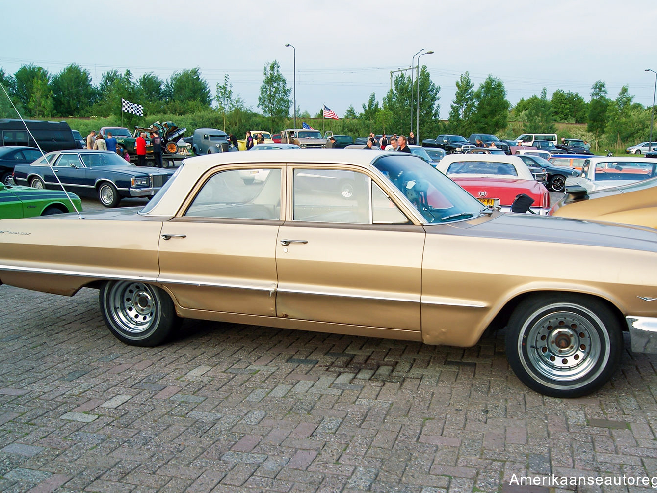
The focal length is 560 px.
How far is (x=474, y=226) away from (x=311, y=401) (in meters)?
1.66

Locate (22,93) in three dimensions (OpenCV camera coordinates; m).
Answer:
(-41.55, -20.76, 76.70)

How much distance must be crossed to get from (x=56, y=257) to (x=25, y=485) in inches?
93.4

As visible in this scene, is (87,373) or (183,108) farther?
(183,108)

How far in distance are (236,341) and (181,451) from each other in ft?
5.84

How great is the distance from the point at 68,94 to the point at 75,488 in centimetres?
8903

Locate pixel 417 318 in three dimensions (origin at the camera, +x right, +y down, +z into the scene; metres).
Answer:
(0.60, 0.48, 3.72)

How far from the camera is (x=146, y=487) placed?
8.96 feet

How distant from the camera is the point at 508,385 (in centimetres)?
377

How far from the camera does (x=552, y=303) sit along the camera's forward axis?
3460mm

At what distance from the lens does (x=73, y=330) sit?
5.14 metres

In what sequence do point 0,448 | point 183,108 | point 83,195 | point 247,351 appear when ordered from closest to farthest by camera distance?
point 0,448, point 247,351, point 83,195, point 183,108

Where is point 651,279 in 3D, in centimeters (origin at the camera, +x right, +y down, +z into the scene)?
(193, 20, 326)

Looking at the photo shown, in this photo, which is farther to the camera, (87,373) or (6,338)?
(6,338)

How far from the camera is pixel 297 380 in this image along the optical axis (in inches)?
155

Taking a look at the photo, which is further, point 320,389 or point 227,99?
point 227,99

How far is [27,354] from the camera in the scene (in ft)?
14.9

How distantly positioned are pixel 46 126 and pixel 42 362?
18505 mm

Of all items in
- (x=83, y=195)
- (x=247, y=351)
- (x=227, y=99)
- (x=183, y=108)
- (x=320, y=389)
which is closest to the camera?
(x=320, y=389)

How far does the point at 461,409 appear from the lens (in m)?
3.44

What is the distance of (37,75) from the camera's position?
240 feet

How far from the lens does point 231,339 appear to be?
4846 mm

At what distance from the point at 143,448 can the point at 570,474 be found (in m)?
2.25
